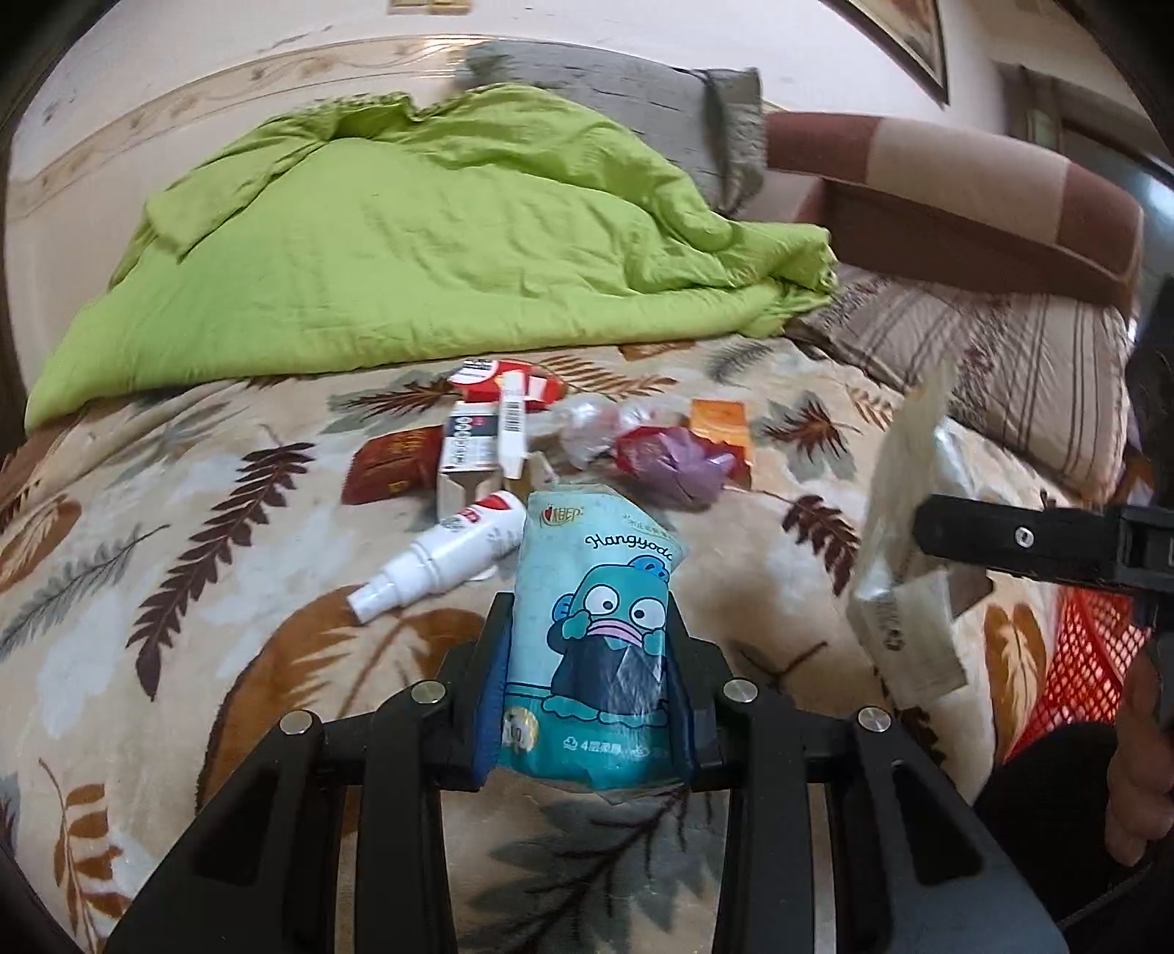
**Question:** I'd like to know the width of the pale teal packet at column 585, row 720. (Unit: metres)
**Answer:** 0.035 m.

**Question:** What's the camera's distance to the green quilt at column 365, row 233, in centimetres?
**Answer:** 45.1 cm.

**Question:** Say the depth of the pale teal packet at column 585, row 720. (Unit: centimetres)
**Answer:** 8.3 cm.

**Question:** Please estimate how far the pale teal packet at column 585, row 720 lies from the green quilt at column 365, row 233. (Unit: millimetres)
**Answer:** 589 mm.

